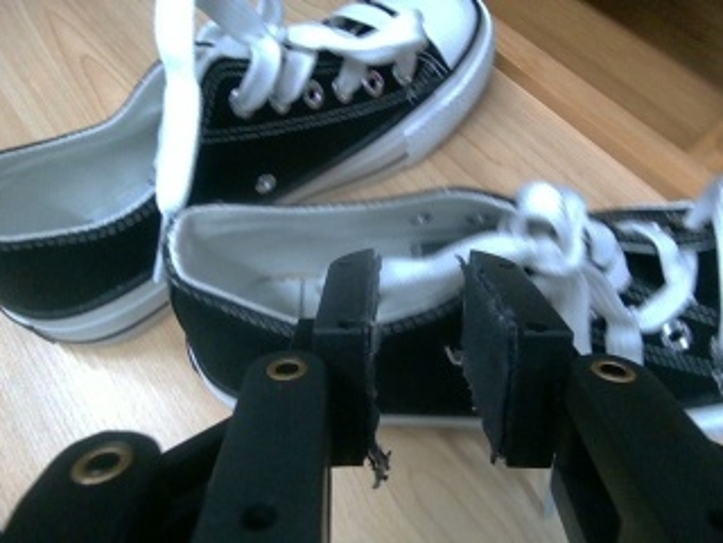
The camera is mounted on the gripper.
Question: closest to cam between the spot at pixel 407,507 and the spot at pixel 617,410?
Answer: The spot at pixel 617,410 is nearer the lens.

Question: Depth reading at the spot at pixel 697,127?
Answer: Maybe 0.251 m.

Question: nearer the camera? the spot at pixel 96,358 or the spot at pixel 626,254
Answer: The spot at pixel 626,254 is closest.

Question: How far is the spot at pixel 407,507 to the spot at pixel 23,320?
Answer: Estimated: 0.156 m.

Question: Tell me how far into the scene the spot at pixel 23,320 sits, measured from the camera.
Answer: 0.182 m.

Question: how far away is the spot at pixel 697,127 from the spot at pixel 626,254
Answer: approx 0.140 m

Question: Is the gap between the camera and the spot at pixel 1,446 smaller than 0.09 m?
Answer: nope

